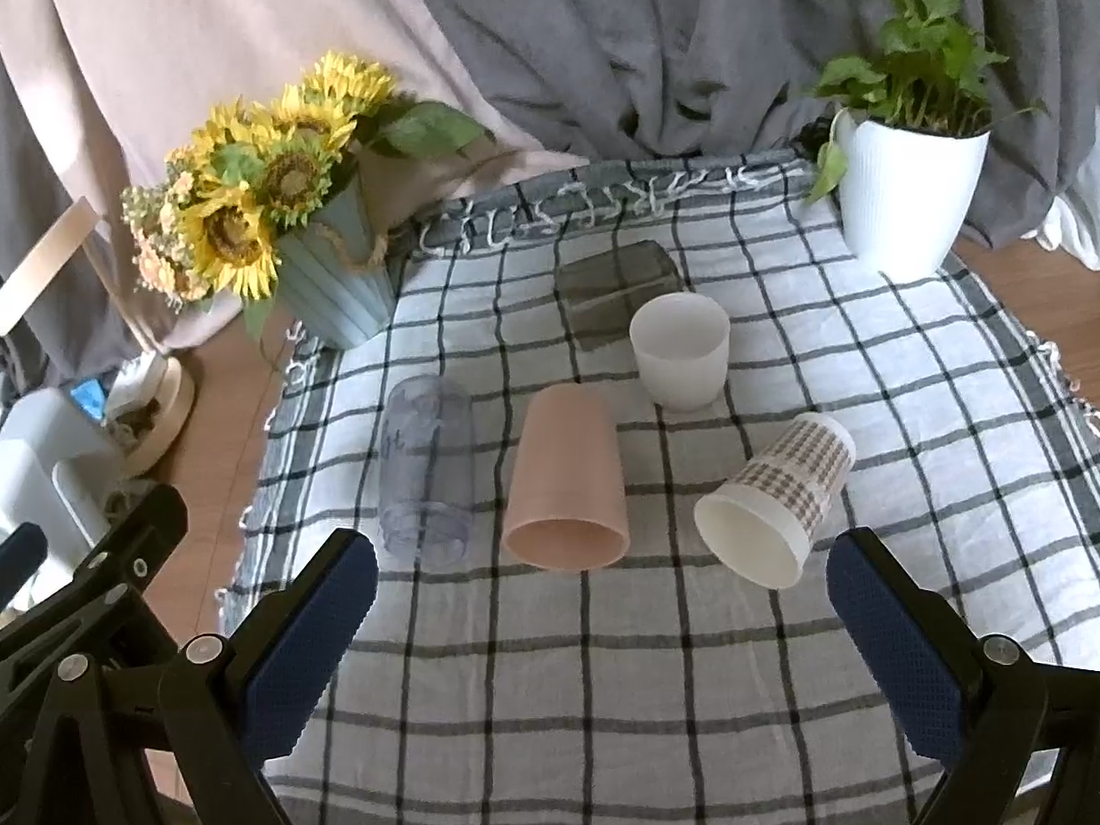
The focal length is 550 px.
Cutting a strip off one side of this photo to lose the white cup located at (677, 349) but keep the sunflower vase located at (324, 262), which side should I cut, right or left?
Right.
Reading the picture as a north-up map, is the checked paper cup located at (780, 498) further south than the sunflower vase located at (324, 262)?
Yes.
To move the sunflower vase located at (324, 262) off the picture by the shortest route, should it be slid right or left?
Left.
